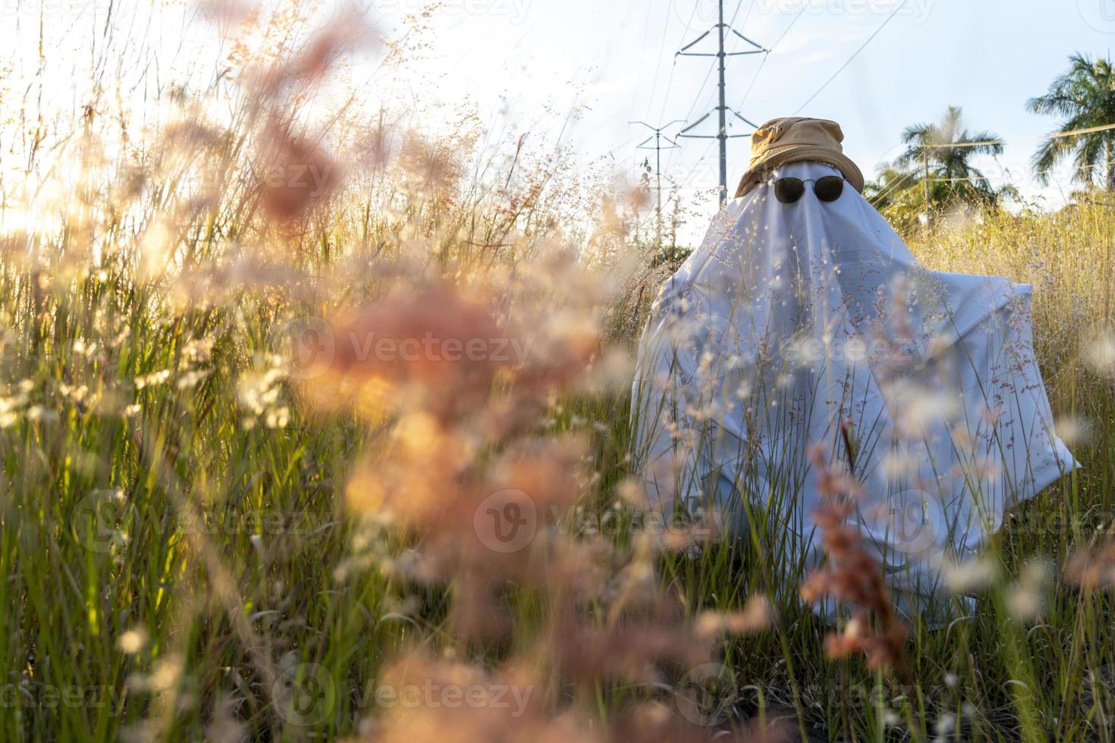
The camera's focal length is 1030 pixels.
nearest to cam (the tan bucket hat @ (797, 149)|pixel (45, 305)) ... pixel (45, 305)
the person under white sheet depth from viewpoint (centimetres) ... 236
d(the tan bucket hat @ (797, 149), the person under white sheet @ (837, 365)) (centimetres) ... 63
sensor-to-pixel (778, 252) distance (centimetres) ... 257
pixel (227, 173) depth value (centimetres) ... 193
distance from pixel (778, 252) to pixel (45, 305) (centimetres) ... 165
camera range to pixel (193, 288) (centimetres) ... 170
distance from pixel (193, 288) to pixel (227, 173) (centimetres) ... 33
